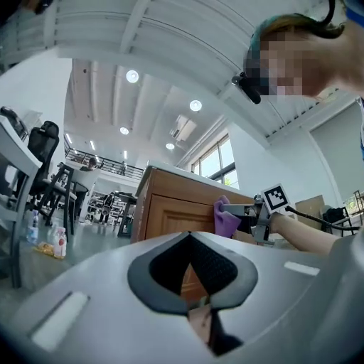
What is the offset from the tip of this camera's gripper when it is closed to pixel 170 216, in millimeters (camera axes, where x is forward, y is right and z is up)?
(167, -45, -40)

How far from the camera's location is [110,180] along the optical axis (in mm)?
5603

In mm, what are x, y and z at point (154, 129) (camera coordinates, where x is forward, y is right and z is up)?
(6577, -1830, 3426)

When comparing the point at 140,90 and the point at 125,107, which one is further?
the point at 125,107

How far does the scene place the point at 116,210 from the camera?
216.64 inches

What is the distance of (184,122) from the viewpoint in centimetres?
517.4

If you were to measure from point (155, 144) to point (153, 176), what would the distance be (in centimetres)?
817.8

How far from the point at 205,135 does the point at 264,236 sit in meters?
5.823

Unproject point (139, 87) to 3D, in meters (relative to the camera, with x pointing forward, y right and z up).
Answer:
(4.193, -2.220, 4.774)

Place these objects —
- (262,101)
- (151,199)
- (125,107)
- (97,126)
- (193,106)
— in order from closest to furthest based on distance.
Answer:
(151,199) < (262,101) < (193,106) < (125,107) < (97,126)

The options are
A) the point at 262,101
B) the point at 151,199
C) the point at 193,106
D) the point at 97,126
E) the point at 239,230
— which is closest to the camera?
the point at 151,199

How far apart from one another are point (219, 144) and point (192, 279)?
5.744m

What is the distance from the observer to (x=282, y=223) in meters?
0.203

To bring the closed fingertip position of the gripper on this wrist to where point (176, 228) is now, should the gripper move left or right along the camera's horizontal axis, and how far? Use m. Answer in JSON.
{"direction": "left", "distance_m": 0.032}

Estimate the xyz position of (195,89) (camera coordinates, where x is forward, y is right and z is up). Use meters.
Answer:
(1.496, 0.204, 1.606)

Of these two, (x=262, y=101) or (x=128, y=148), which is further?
(x=128, y=148)

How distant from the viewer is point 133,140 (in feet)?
23.991

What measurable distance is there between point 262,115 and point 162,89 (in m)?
4.825

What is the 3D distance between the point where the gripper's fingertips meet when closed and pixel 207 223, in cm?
23.4

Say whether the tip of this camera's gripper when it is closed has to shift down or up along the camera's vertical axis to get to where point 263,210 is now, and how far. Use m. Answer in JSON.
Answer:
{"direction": "down", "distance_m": 0.026}

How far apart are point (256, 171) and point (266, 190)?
326.8 centimetres

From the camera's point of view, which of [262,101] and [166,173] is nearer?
[166,173]

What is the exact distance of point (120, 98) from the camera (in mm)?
4787

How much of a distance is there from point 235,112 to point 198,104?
2938mm

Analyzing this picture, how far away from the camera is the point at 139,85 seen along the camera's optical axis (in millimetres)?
4062

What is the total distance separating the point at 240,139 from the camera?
3564 millimetres

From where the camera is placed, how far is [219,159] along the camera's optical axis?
194.57 inches
